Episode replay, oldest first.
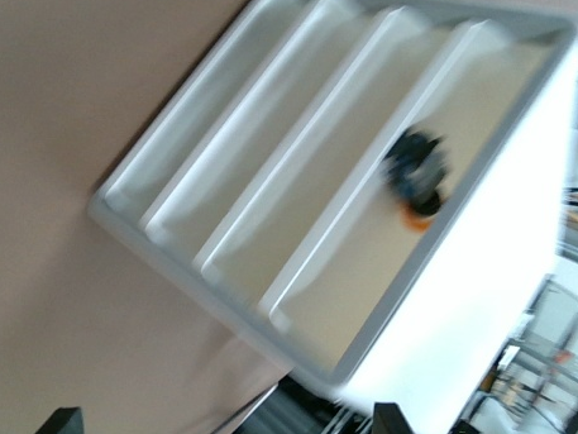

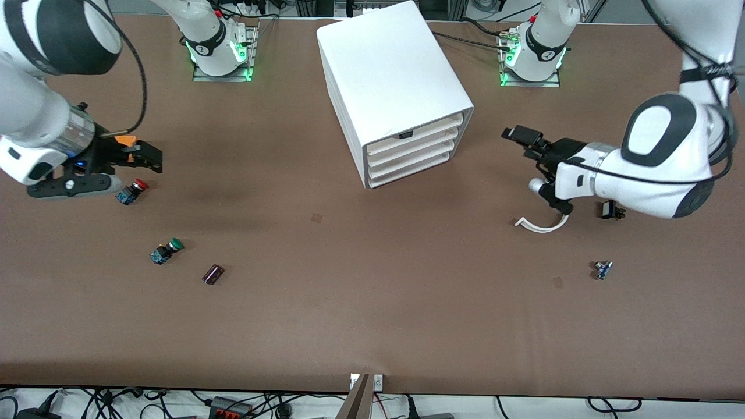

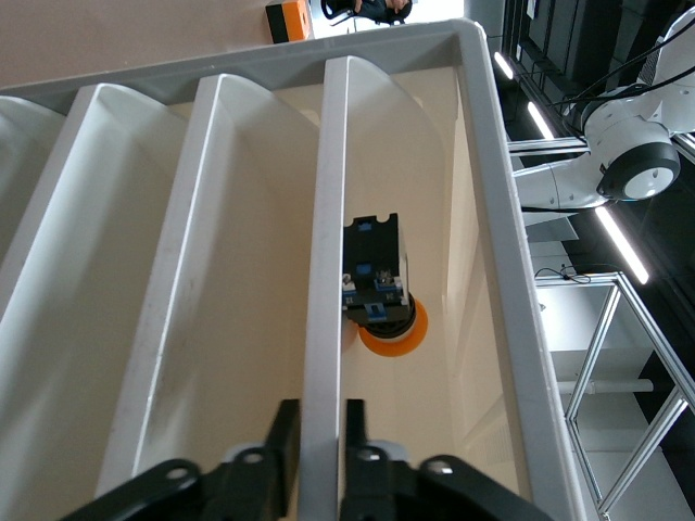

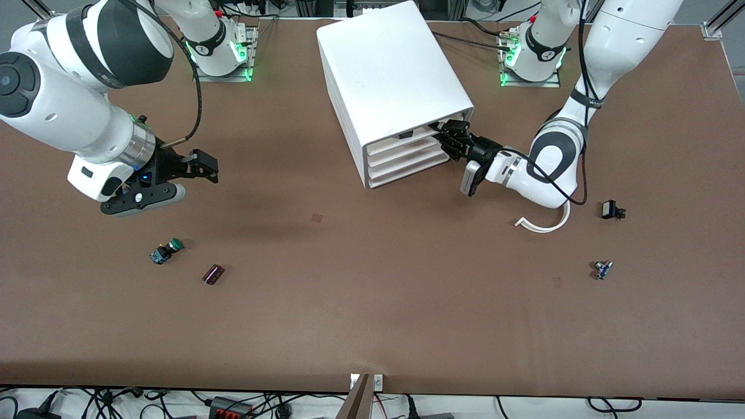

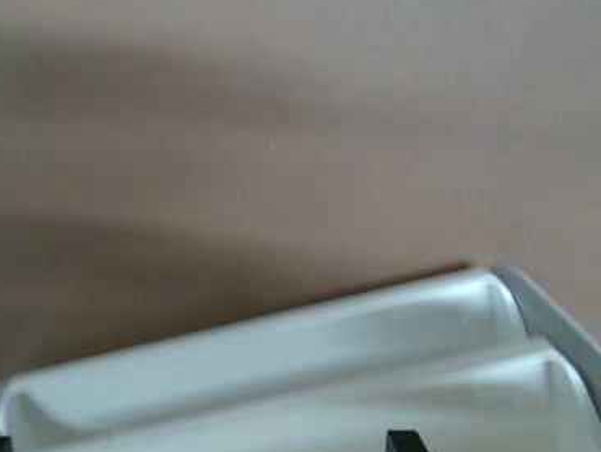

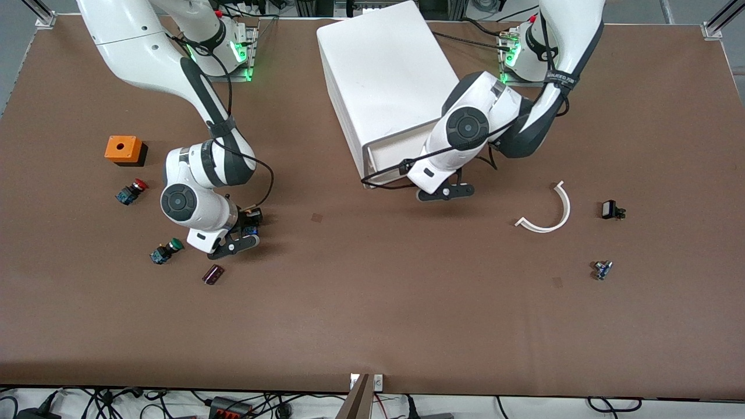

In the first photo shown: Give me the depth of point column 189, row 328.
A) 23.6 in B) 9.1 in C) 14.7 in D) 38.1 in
A
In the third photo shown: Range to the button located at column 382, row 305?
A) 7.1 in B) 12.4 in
A
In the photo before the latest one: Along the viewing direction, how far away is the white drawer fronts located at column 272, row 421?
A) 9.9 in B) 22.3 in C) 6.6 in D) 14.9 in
A
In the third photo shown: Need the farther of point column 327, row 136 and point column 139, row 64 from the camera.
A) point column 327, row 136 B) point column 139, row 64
B
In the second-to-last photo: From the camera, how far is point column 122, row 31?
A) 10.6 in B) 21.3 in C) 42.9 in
A
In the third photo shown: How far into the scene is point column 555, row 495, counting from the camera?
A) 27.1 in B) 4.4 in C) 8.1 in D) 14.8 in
B
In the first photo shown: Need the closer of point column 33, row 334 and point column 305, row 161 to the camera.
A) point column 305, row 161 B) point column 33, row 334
A
